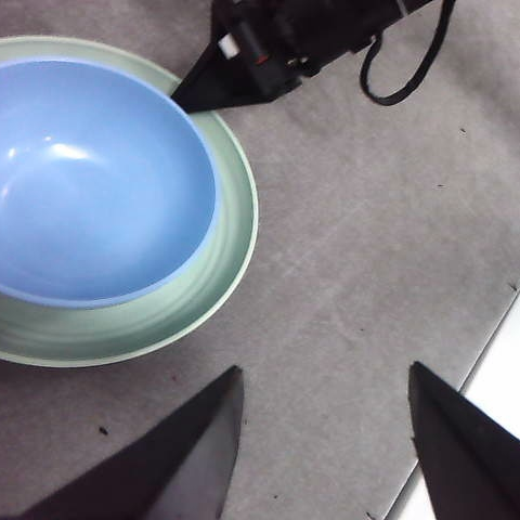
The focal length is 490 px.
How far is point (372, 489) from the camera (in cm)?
29.9
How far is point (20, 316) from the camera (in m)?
0.239
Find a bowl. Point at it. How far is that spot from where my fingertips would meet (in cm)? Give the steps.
Where the fingertips would meet: at (331, 378), depth: about 12.3 cm
Bowl: at (82, 179), depth: about 28.4 cm
Forward = object depth - fingertip depth = 28.4 - 12.3 = 16.1 cm
Right of the fingertips: about -14.2 cm
Down from the fingertips: about -7.7 cm
Straight-line distance = sqrt(forward^2 + right^2 + down^2) = sqrt(16.1^2 + (-14.2)^2 + (-7.7)^2) = 22.8 cm
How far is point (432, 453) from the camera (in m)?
0.102
